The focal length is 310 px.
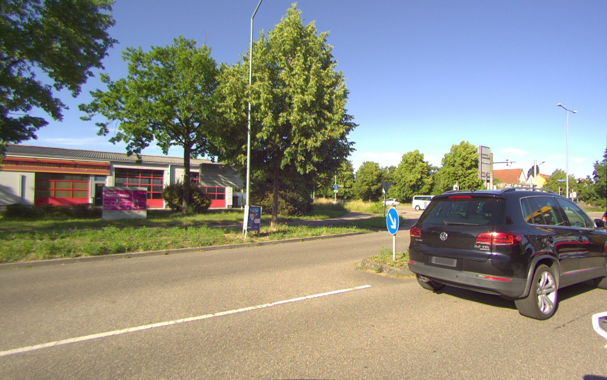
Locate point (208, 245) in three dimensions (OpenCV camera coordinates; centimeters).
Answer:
(-310, 163, 996)

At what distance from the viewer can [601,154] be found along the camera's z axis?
6596 centimetres

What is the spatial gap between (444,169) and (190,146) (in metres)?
55.0

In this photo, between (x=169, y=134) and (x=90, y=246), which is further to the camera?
(x=169, y=134)

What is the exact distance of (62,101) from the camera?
31.3ft

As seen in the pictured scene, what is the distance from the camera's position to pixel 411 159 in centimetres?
6910

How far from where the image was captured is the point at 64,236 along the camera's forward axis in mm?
9681

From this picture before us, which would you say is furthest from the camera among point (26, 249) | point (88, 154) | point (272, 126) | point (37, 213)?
point (88, 154)

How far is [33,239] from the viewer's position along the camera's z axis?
26.6 feet

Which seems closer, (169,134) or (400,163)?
(169,134)

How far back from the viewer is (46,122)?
16188 millimetres

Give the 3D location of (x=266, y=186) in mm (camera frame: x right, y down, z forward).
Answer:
(-2937, -404, 23414)

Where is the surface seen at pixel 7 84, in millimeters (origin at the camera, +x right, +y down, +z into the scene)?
(-8047, -2799, 8397)

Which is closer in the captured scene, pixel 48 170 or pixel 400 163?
pixel 48 170

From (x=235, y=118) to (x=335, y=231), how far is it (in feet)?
21.0

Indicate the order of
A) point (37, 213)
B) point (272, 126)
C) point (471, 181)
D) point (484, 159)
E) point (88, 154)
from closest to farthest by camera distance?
1. point (272, 126)
2. point (37, 213)
3. point (88, 154)
4. point (484, 159)
5. point (471, 181)

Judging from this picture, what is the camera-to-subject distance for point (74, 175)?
25.7 m

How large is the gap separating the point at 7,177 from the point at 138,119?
15371 millimetres

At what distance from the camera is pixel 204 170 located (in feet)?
72.6

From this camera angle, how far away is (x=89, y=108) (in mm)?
17806

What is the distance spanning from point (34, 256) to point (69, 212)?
1081cm

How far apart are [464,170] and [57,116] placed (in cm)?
6296

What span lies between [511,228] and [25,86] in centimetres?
1204
